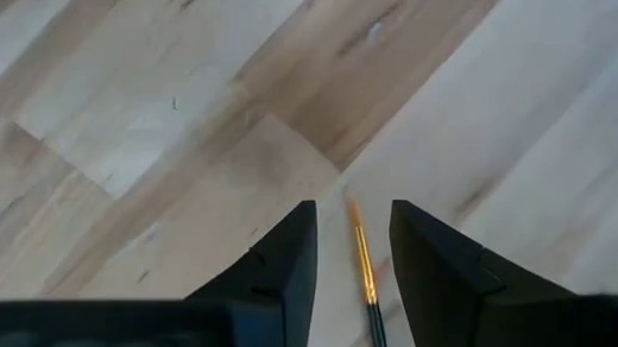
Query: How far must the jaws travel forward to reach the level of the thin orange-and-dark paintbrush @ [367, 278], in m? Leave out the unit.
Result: 0.009
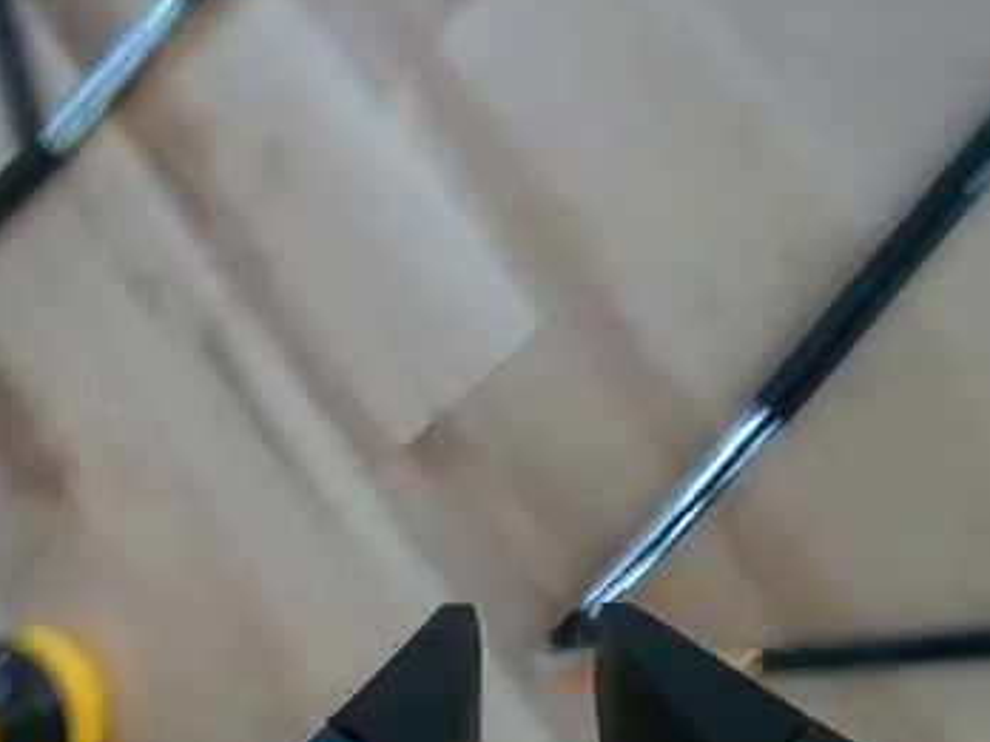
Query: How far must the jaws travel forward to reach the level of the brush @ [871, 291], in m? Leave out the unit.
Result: 0.035
